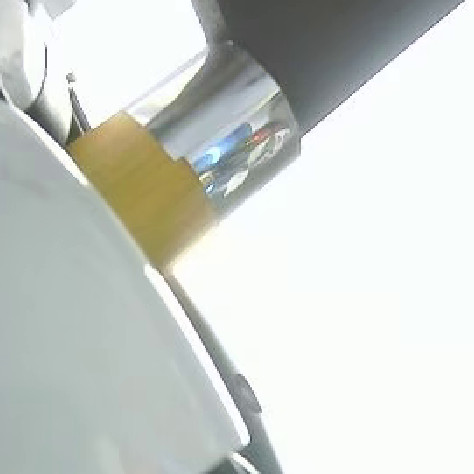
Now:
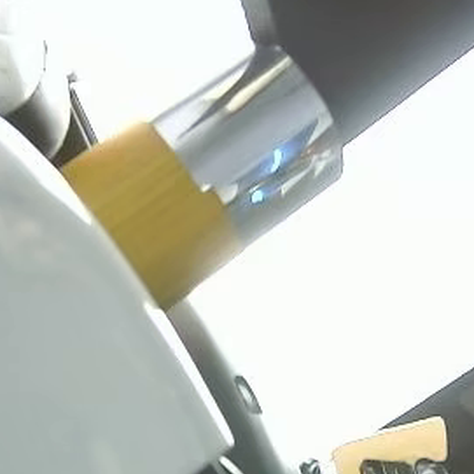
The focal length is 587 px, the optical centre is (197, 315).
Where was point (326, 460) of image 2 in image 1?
out of view
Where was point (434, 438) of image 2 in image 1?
out of view
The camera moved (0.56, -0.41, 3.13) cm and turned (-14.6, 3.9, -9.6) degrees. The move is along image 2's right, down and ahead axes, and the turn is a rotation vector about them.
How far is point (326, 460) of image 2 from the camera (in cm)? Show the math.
Same point in image 1: out of view, so can't triangulate
Depth ≈ 35.5 cm
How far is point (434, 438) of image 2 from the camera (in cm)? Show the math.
Same point in image 1: out of view, so can't triangulate
Depth ≈ 32.0 cm
